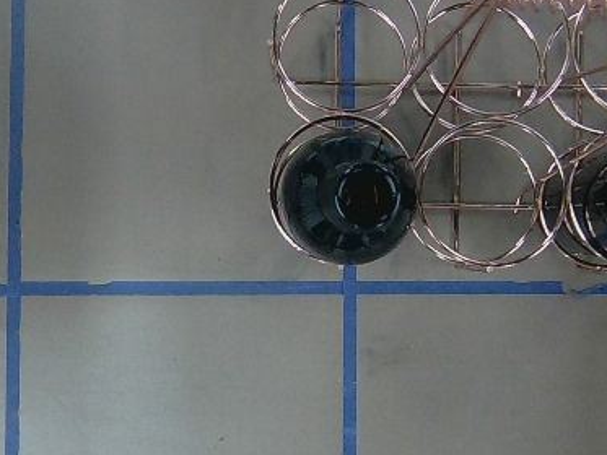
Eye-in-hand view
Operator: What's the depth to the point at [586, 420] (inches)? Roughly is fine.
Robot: 21 inches
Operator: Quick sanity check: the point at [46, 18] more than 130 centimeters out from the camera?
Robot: nope
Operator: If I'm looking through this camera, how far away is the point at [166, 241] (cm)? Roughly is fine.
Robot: 54 centimeters
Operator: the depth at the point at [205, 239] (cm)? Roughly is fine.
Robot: 54 centimeters
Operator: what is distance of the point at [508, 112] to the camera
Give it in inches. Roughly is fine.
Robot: 21 inches
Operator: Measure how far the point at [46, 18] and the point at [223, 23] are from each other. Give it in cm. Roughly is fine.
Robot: 13 centimeters
